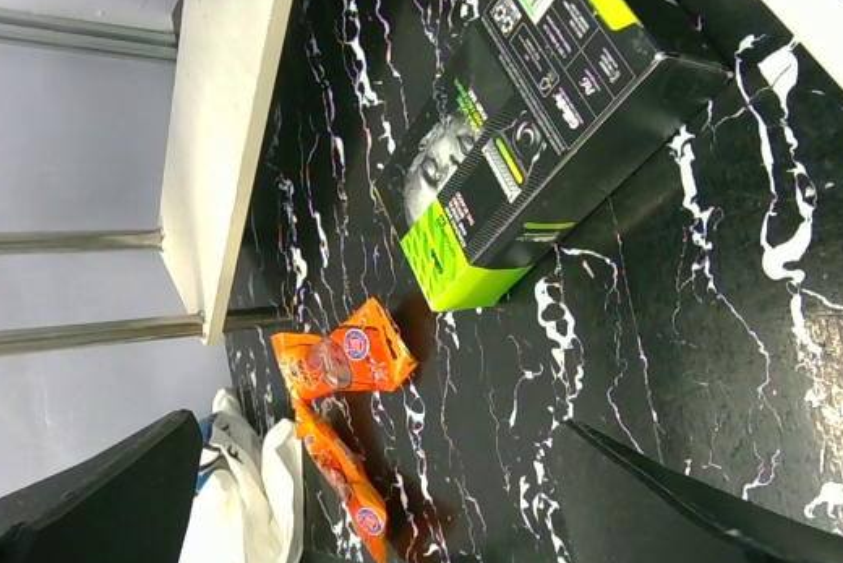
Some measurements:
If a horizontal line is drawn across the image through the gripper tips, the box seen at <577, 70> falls above it.
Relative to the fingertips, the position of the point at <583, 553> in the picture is lower.
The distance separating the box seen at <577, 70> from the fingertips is 20.8 centimetres.
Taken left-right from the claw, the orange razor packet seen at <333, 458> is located 3.7 centimetres left.
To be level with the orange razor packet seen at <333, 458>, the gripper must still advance 21.1 centimetres.
